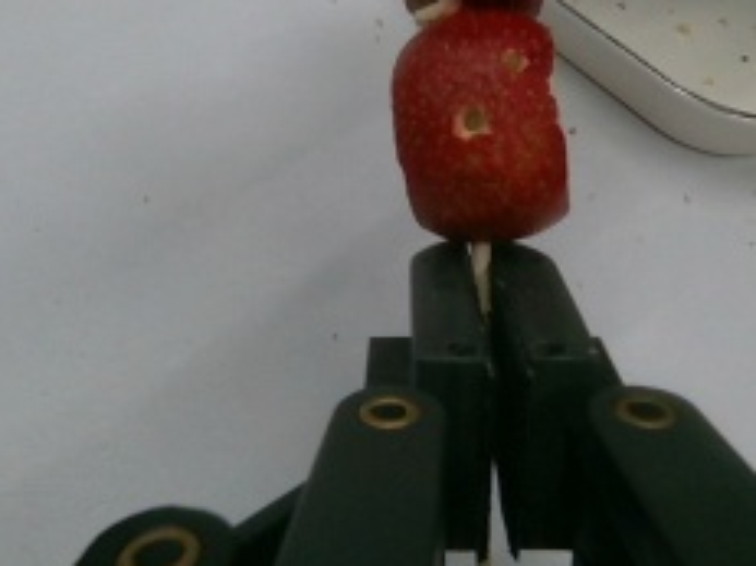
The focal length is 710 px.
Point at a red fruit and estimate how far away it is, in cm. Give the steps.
Position in the image: (476, 132)
Opposite edges: (464, 11), (493, 241)
Apparent size = √((493 - 464)² + (241 - 11)²) = 232 px
Actual size ≈ 2.7 cm
Distance from the camera = focal length · actual size / apparent size = 710 · 2.7 / 232 = 8.3 cm
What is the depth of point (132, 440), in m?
0.12
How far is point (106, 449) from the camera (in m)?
0.12
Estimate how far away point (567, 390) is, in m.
0.07
